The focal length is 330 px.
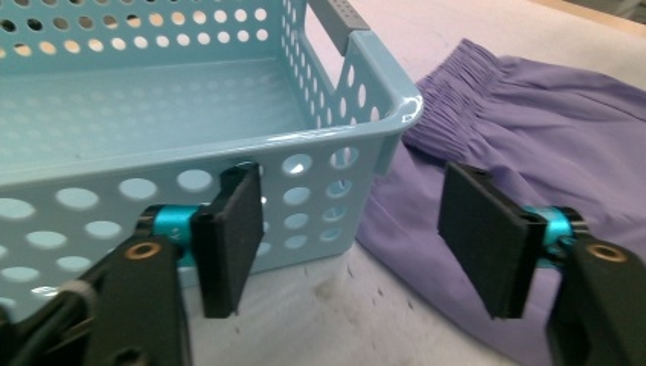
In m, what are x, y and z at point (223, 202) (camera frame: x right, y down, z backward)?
(-0.021, 0.004, -0.070)

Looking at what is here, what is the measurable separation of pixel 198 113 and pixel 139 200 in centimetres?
15.6

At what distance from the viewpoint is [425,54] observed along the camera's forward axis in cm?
31.7

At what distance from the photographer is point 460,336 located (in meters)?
0.14

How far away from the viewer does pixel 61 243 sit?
0.09 metres

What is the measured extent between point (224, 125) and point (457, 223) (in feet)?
0.56

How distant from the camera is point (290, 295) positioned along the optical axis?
148 mm

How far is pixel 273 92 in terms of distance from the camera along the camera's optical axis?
0.823 feet

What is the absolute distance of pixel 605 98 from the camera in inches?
9.21

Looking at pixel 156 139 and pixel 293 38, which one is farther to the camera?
pixel 293 38

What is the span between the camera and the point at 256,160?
87 millimetres

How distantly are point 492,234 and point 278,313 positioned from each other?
0.10m

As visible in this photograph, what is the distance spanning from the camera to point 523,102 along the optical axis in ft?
0.76

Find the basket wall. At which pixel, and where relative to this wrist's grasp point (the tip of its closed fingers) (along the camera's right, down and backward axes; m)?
(151, 98), offset (-0.133, -0.063, -0.124)

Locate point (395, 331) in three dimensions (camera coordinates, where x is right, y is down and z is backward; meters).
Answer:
(0.031, 0.063, -0.140)

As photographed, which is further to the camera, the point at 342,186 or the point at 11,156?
the point at 11,156

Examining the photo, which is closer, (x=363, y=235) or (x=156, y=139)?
(x=363, y=235)

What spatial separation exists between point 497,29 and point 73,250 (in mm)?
434
